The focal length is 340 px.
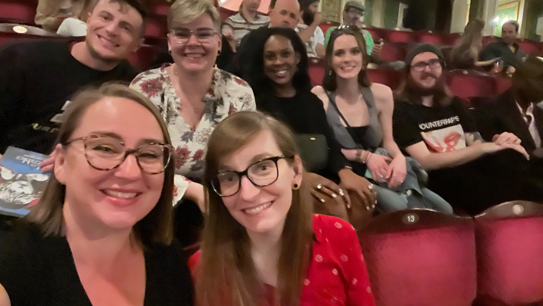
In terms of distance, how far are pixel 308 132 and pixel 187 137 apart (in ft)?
1.38

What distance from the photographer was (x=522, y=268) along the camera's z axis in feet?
3.53

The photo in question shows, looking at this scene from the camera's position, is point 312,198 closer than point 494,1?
Yes

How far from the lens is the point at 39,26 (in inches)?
74.0

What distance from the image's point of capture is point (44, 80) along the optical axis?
98cm

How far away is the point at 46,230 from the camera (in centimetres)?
58

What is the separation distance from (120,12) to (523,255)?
1.47 meters

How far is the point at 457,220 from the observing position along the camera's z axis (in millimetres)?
1030

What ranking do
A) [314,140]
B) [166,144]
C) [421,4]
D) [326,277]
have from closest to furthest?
1. [166,144]
2. [326,277]
3. [314,140]
4. [421,4]

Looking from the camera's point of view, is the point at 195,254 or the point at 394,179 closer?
the point at 195,254

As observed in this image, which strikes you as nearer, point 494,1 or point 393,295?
point 393,295

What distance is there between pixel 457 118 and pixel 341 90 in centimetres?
57

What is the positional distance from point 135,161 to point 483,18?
9.47 feet

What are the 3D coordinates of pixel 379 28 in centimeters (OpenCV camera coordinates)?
(104, -119, 321)

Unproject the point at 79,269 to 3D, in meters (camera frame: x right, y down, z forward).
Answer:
(-0.33, 0.20, 0.57)

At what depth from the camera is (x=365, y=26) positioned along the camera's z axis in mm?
2926

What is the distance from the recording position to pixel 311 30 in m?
1.81

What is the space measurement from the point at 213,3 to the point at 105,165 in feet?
2.35

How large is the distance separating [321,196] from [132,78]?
0.71 m

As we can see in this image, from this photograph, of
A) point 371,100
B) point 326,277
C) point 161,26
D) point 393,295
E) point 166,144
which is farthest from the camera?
point 161,26

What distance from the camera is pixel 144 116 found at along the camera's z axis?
23.1 inches

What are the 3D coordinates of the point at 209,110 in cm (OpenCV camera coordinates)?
(-19, -13, 103)

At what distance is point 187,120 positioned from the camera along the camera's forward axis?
1.02 meters
